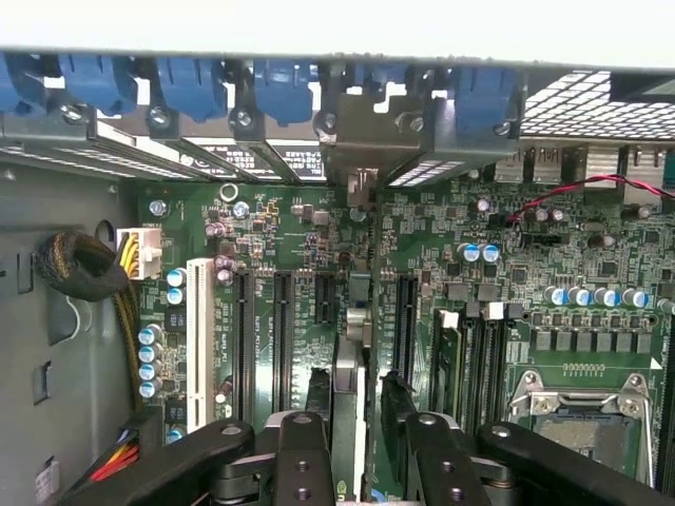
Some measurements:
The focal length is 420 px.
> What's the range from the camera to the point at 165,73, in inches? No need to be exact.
3
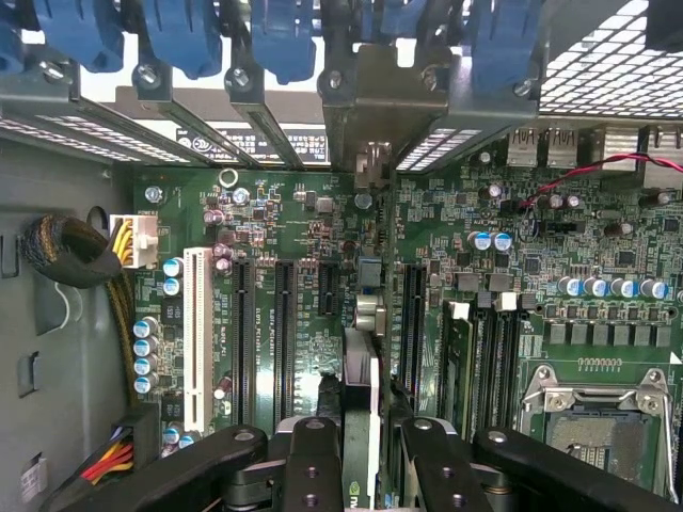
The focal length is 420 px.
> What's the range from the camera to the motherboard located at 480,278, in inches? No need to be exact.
8
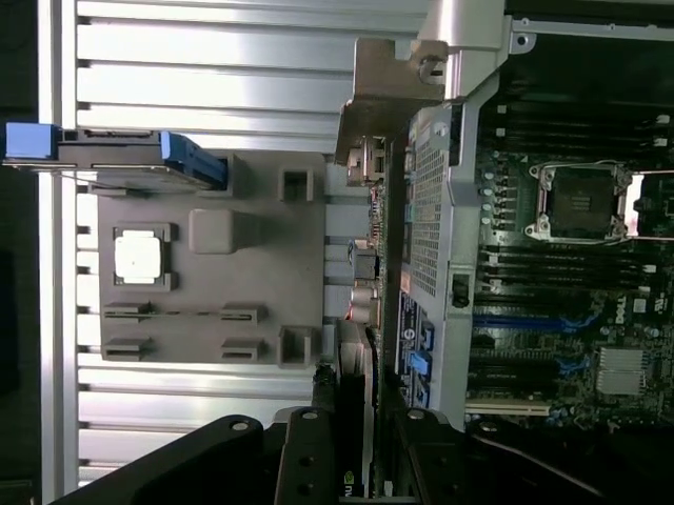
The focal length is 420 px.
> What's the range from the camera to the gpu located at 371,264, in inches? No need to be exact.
6
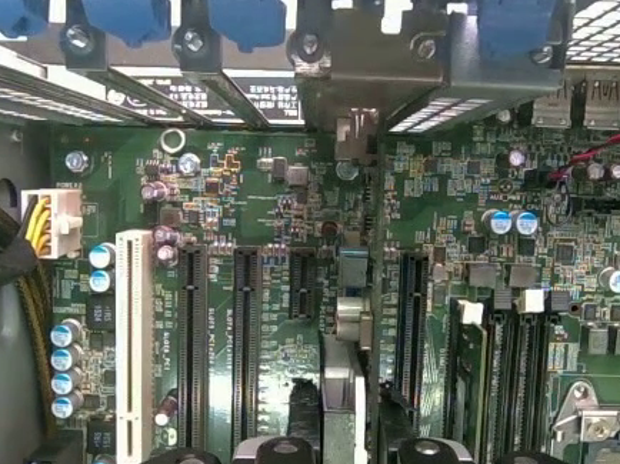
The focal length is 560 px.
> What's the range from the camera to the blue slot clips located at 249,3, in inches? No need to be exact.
3
